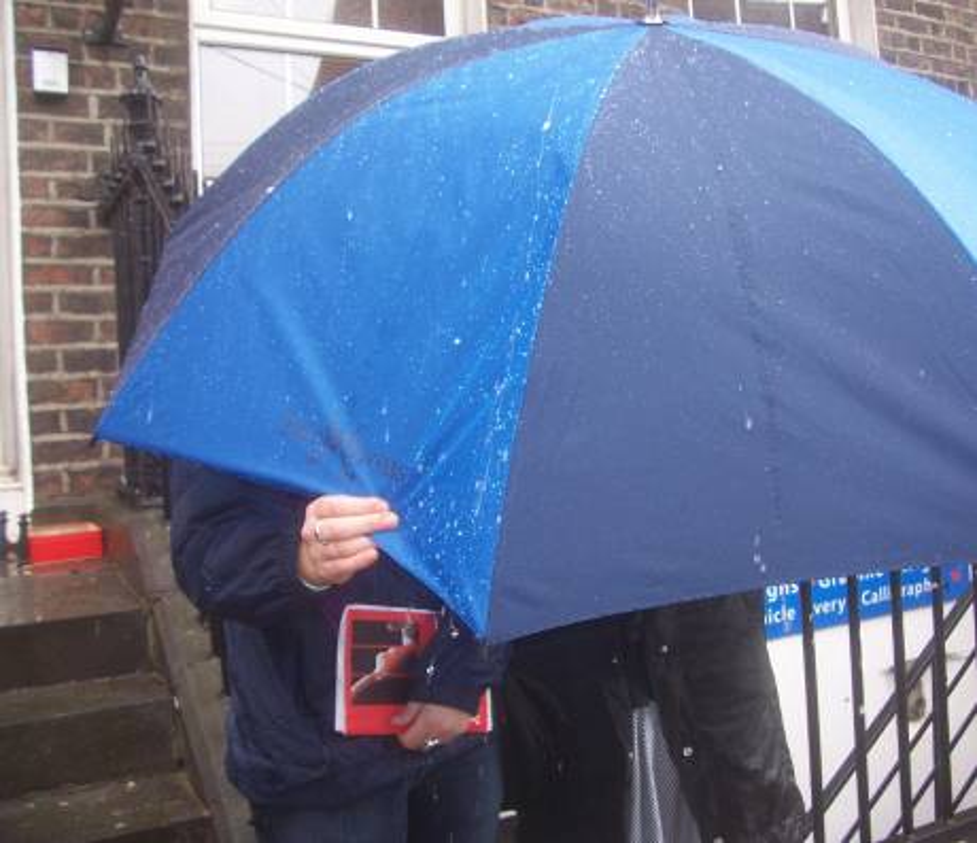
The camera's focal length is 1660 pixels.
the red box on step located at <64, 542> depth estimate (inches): 180.3
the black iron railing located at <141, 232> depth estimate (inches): 166.5
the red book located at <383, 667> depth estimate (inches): 99.2
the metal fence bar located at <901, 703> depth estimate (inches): 141.1
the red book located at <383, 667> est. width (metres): 0.194
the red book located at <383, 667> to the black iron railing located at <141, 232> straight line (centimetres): 204.7
